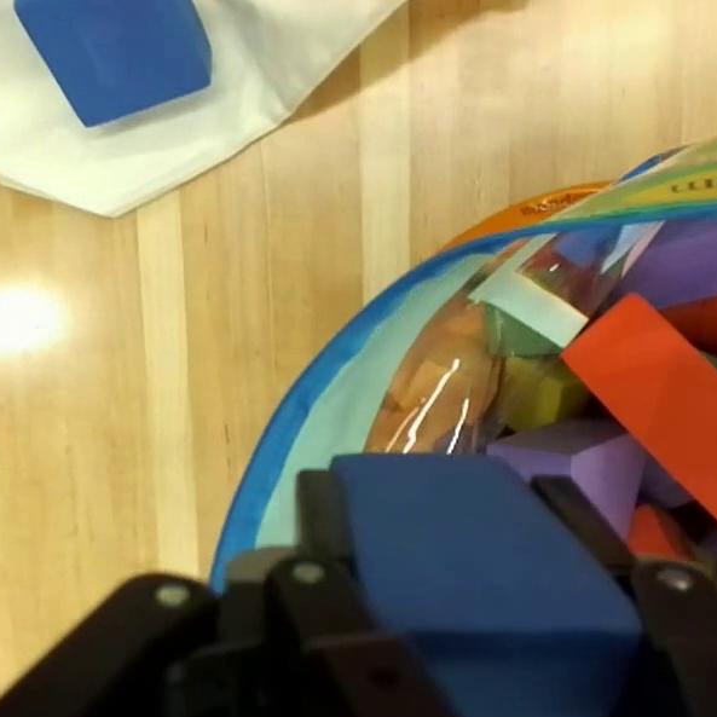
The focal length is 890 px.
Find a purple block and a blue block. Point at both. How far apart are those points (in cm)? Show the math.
Purple block: at (707, 258), depth ~ 35.6 cm
Blue block: at (121, 46), depth ~ 45.3 cm
Gap in the image plane ~ 28.3 cm
Depth gap = 45.3 - 35.6 = 9.7 cm
Straight-line distance = sqrt(gap in the image plane**2 + depth gap**2) = sqrt(28.3**2 + 9.7**2) = 29.9 cm
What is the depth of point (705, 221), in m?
0.340
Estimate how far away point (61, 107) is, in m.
0.508
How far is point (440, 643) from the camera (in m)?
0.119
